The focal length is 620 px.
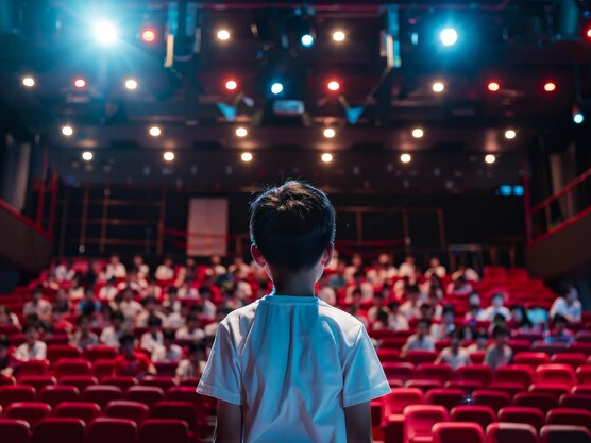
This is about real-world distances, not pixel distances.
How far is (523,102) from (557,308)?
3777 millimetres

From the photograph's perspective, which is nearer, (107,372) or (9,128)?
(107,372)

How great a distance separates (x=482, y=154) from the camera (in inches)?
512

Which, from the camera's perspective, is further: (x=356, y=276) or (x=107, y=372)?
(x=356, y=276)

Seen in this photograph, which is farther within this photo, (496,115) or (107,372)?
(496,115)

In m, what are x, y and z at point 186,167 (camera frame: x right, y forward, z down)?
(-2.34, 13.36, -1.16)

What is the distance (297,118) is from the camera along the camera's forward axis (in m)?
9.39

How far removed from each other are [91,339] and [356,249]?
7323 mm

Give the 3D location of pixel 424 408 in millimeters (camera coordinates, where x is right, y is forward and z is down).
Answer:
(886, 4296, 1284)

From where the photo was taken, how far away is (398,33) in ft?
25.8

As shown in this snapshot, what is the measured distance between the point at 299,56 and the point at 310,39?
1.16 metres

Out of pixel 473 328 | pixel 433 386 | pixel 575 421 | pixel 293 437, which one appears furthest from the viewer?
pixel 473 328

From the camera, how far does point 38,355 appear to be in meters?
6.61

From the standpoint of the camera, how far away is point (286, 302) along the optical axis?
4.19 ft

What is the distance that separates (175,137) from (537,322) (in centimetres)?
766

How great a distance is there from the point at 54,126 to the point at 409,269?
7413 millimetres

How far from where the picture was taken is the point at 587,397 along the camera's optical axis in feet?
15.5

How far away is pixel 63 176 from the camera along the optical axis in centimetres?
1322

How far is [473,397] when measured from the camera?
480 centimetres

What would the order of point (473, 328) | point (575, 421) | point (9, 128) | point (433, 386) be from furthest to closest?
point (9, 128), point (473, 328), point (433, 386), point (575, 421)

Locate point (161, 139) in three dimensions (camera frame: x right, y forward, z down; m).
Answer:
(-2.74, 12.70, -1.67)

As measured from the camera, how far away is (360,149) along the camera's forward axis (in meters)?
13.2

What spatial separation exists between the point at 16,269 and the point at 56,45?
4280 millimetres
